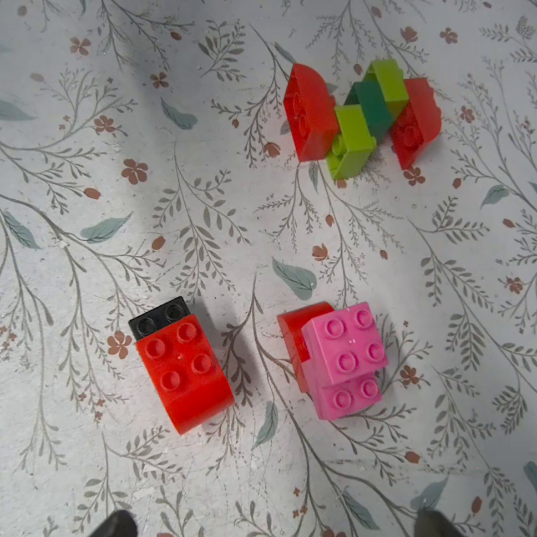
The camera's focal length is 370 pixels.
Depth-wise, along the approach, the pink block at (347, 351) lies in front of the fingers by ninety millimetres.
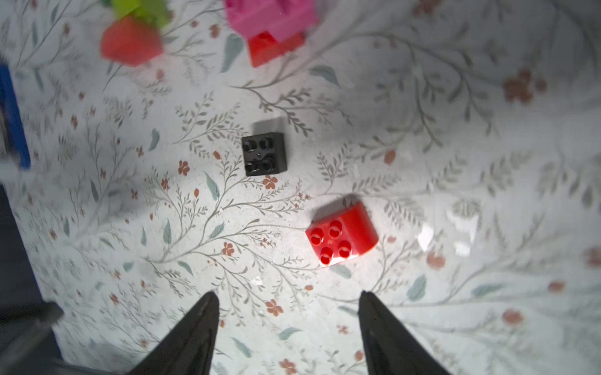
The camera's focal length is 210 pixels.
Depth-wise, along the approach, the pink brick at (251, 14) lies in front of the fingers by one hundred two millimetres.
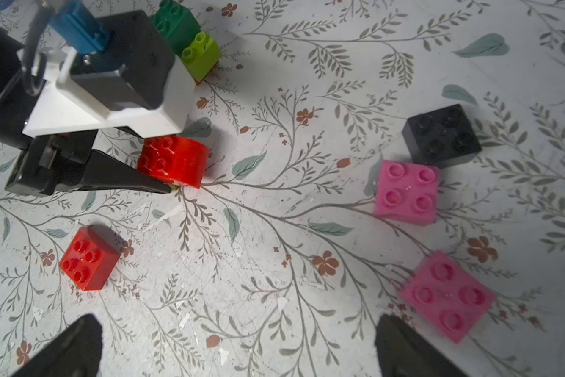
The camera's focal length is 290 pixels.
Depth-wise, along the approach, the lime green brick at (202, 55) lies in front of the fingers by one hundred eighty-six millimetres.
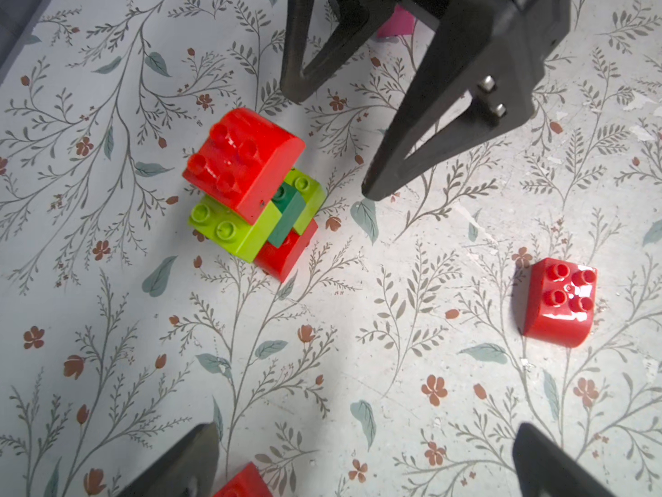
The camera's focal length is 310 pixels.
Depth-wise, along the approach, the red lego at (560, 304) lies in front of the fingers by ninety-four millimetres.
